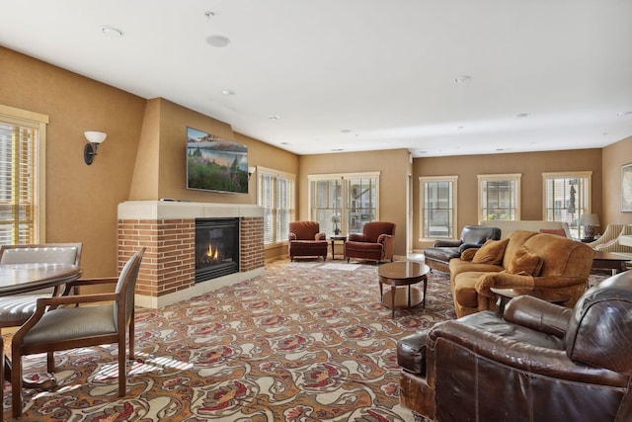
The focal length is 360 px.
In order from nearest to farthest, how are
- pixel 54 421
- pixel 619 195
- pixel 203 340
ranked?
1. pixel 54 421
2. pixel 203 340
3. pixel 619 195

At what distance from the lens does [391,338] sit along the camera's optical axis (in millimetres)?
3168

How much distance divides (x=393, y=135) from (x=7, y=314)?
623 centimetres

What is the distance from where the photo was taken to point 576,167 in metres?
8.38

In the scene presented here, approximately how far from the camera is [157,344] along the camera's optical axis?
3.03 metres

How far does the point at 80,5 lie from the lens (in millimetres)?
2631

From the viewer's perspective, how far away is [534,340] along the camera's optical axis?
1673 millimetres

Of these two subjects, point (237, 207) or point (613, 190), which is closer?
point (237, 207)

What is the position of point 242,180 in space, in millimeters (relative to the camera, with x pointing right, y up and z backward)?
(-1234, 513, -6020)

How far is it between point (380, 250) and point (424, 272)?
10.5 ft

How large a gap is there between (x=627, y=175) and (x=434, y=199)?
3.92 m

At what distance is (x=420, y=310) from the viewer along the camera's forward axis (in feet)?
13.2

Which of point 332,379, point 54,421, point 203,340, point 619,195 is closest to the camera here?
point 54,421

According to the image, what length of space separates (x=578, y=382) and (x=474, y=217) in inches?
336

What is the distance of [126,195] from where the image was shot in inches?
182

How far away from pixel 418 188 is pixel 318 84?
6121 mm

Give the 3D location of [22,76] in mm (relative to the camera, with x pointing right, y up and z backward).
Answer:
(-2839, 1298, -3469)

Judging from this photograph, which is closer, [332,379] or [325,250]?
[332,379]

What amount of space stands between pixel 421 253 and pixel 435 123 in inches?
169

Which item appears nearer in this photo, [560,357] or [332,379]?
[560,357]

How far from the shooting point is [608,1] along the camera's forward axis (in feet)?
8.34

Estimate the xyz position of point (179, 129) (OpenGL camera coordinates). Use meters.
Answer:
(-1.90, 1.12, -4.98)

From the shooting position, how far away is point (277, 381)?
2379mm
